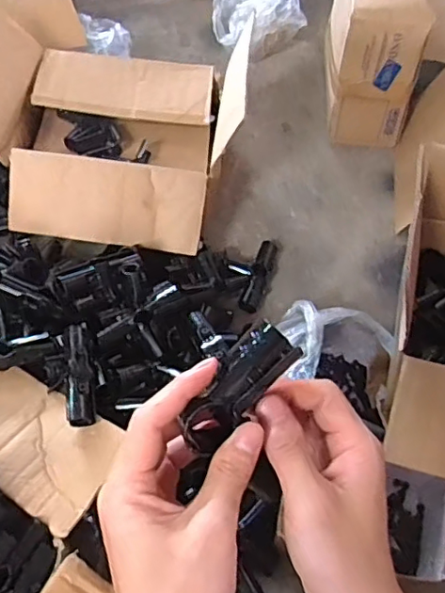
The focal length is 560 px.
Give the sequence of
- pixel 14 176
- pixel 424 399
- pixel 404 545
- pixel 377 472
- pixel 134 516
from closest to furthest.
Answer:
pixel 134 516 → pixel 377 472 → pixel 424 399 → pixel 404 545 → pixel 14 176

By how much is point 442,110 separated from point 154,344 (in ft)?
2.448

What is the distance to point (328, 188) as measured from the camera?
1.094 meters

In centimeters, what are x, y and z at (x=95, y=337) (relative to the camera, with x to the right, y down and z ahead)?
(-17.5, 5.7, 79.0)

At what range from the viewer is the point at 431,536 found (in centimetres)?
74.0

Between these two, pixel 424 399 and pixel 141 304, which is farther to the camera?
pixel 141 304

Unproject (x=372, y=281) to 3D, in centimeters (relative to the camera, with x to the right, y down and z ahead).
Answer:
(26.7, -2.6, 99.5)

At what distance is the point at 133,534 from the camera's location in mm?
277

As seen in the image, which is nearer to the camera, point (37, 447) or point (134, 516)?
point (134, 516)

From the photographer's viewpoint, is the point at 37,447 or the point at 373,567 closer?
the point at 373,567

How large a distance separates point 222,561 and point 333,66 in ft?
3.213

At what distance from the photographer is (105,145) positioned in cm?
102.7

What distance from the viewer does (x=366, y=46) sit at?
0.975m

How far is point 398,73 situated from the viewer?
1.008m

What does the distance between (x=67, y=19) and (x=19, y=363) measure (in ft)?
2.414

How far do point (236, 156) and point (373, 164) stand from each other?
10.82 inches

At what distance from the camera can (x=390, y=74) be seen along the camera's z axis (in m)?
1.010

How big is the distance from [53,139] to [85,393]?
521 mm

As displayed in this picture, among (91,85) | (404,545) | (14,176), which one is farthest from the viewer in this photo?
(91,85)

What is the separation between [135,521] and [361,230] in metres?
0.860

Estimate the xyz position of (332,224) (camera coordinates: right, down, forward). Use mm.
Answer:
(205, -133, 1042)

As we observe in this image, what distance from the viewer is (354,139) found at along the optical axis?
1.128 m

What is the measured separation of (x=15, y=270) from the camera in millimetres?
833
